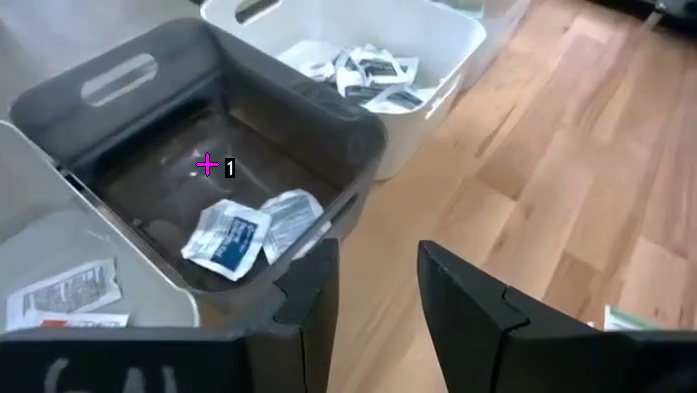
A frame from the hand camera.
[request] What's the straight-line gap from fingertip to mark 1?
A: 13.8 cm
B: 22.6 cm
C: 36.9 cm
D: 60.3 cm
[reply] B
